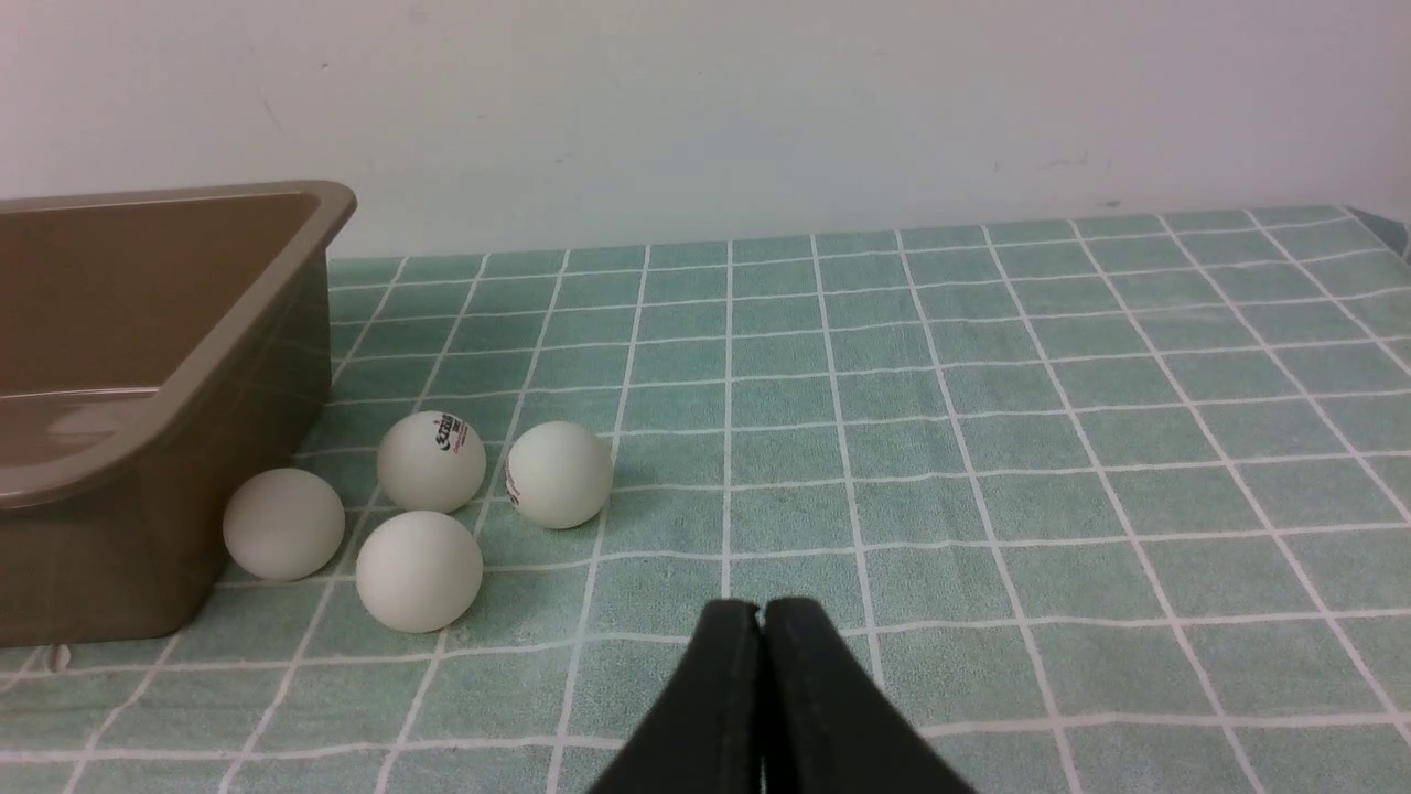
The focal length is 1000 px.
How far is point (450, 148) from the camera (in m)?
0.57
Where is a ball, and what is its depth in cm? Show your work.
Position in the image: (420, 569)
Endpoints: (373, 617), (464, 526)
Span in pixels = √((464 - 373)² + (617 - 526)²) = 129 px
Physical span ≈ 4.0 cm
Depth = focal length × physical span / span in pixels = 1000 × 4.0 / 129 = 31.0 cm
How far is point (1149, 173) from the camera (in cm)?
57.9
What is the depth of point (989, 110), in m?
0.56
